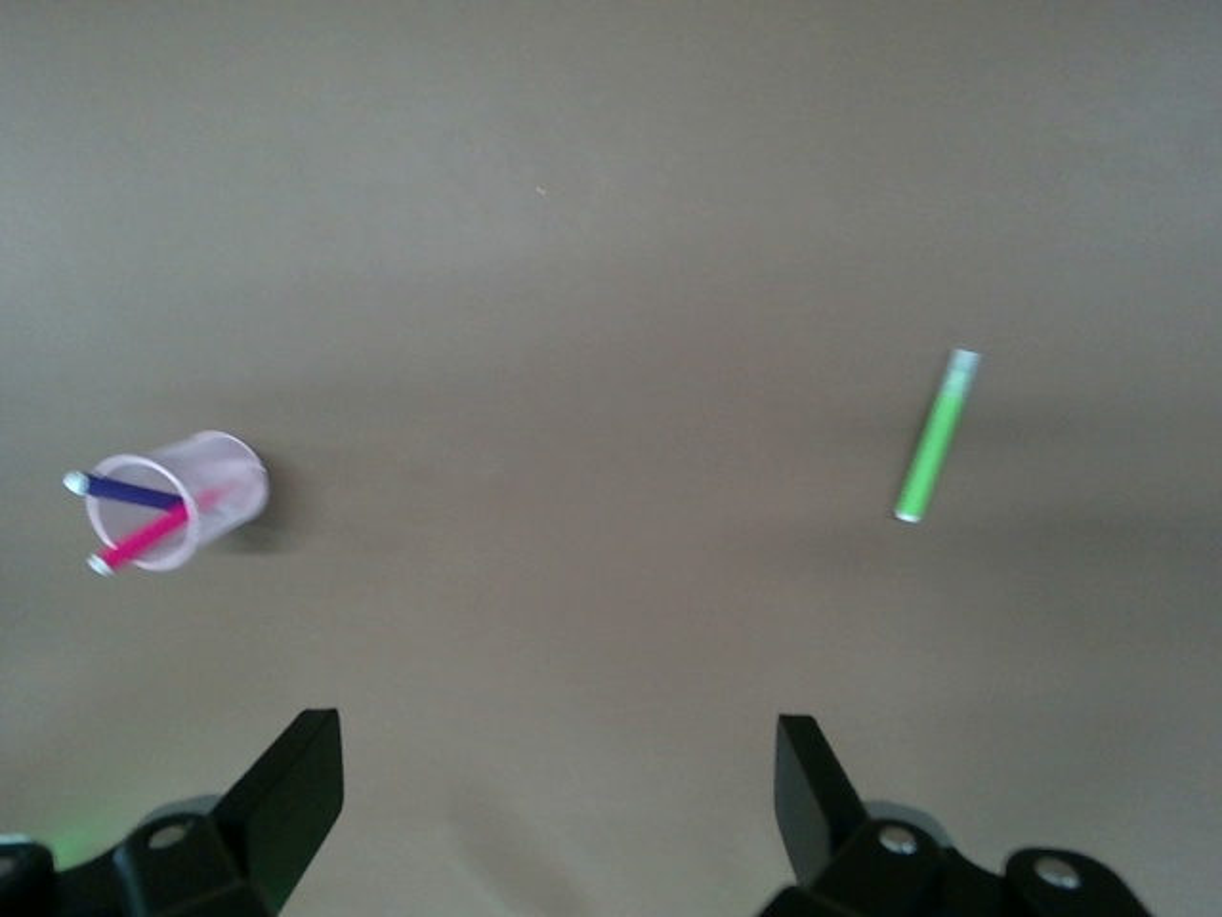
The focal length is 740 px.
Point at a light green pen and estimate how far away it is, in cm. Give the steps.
Position in the image: (961, 371)
Edges: (906, 520), (968, 351)
Apparent span = √((968 - 906)² + (520 - 351)²) = 180 px
Real span ≈ 13.1 cm
Depth = focal length · real span / apparent span = 740 · 13.1 / 180 = 53.9 cm
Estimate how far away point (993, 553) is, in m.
0.56
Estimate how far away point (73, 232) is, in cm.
61.2
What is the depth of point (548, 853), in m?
0.70
